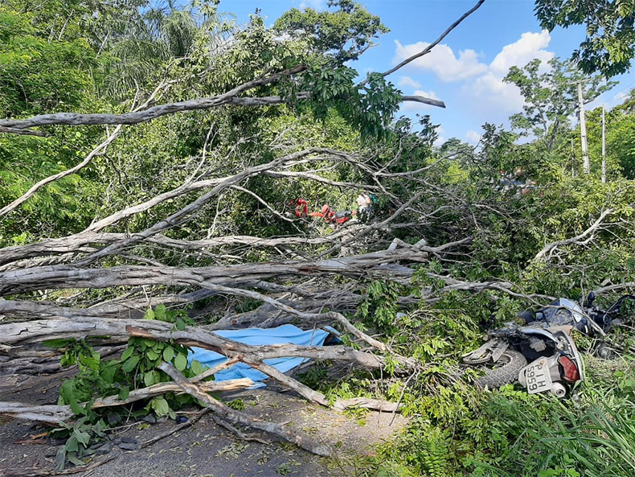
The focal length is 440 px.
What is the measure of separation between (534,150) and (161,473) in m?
6.26

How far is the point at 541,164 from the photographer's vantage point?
6469 millimetres

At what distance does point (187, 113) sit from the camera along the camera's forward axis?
7.52m

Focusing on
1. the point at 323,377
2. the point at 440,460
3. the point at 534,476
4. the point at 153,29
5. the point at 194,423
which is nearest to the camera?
the point at 534,476

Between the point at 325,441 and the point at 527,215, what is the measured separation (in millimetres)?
4329

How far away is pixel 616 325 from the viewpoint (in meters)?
4.13

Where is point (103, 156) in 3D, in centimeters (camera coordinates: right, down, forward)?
(-325, -125, 673)

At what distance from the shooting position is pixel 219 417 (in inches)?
140

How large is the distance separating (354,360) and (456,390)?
883mm

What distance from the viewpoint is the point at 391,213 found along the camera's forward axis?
6777mm

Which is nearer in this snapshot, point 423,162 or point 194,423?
point 194,423

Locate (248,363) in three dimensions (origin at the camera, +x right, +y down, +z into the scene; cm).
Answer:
(-55, 100, 355)

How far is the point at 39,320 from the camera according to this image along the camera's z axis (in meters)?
3.67

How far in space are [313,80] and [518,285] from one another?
10.0 feet

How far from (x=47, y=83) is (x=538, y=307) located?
8.74 metres

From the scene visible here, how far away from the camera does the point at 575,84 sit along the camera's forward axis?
21422 mm

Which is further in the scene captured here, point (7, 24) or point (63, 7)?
point (63, 7)

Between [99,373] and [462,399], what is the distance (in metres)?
2.83

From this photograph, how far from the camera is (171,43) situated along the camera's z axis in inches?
541

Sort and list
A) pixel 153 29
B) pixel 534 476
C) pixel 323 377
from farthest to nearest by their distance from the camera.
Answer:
pixel 153 29
pixel 323 377
pixel 534 476

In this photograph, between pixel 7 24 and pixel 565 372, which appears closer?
pixel 565 372

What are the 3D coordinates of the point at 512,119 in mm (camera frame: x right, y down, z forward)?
(10182, -6214, 23156)

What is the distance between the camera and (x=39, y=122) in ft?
10.9
